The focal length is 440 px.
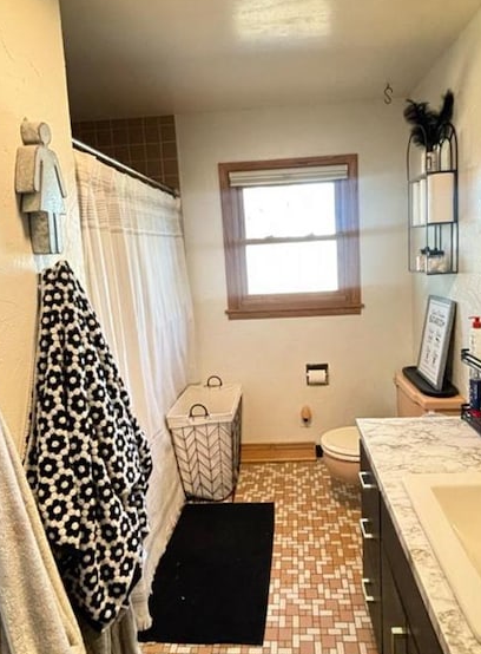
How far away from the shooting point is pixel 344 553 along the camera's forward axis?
217 cm

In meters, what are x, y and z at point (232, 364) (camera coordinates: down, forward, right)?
(0.25, 3.14, -0.04)

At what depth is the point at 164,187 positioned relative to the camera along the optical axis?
2773mm

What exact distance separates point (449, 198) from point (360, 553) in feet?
5.74

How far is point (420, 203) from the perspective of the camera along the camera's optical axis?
2.25 metres

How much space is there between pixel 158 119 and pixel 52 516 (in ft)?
8.41

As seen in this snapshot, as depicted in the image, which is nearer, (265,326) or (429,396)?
(429,396)

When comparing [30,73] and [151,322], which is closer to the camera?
[30,73]

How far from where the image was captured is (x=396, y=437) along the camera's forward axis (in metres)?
1.55

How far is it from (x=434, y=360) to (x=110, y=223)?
180 cm

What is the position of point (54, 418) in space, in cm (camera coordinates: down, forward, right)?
(22, 115, -46)

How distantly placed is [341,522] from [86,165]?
2124 mm

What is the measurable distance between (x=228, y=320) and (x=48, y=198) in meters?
1.97

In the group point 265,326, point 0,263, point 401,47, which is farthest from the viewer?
point 265,326

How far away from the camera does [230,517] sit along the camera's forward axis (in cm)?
253

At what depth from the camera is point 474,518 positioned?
1166 millimetres

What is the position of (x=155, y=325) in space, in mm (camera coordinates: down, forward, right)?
(-18, 2366, -444)

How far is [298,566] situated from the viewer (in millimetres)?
2113

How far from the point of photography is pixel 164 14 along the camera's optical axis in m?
1.60

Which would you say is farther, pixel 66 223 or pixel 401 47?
pixel 401 47

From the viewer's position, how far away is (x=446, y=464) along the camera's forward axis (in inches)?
52.3

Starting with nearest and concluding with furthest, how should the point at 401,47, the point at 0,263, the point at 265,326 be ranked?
the point at 0,263 < the point at 401,47 < the point at 265,326

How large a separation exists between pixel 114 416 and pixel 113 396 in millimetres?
68
